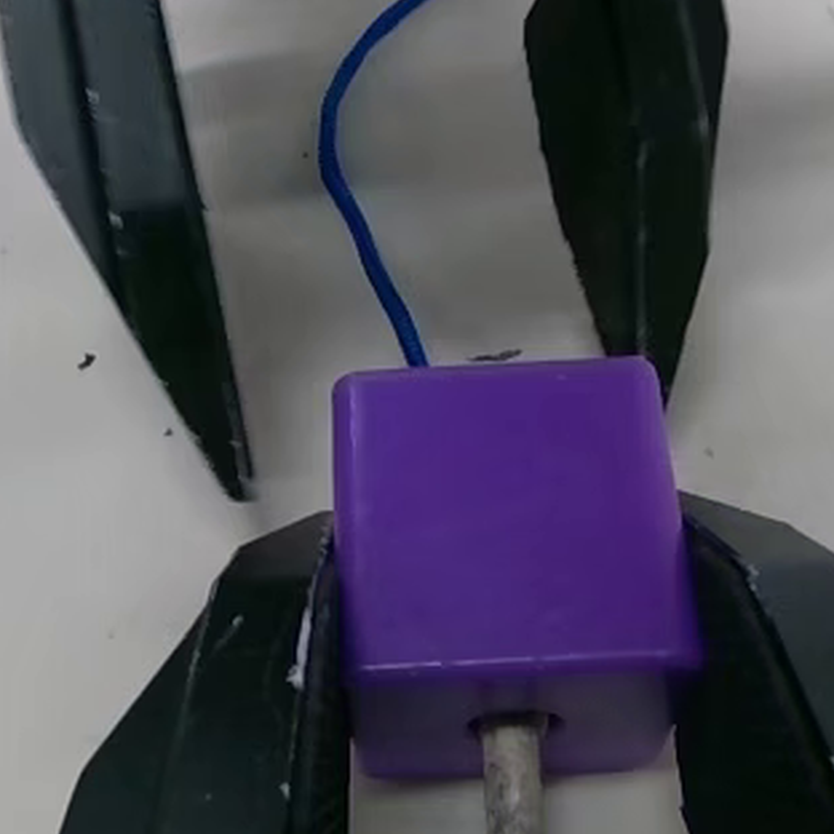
Q1. How wide does the hand have to open to take the purple block? Answer in metres.
A1. 0.026

Q2. From this vantage point, how far off is the purple block? Answer in metres.
A2. 0.082

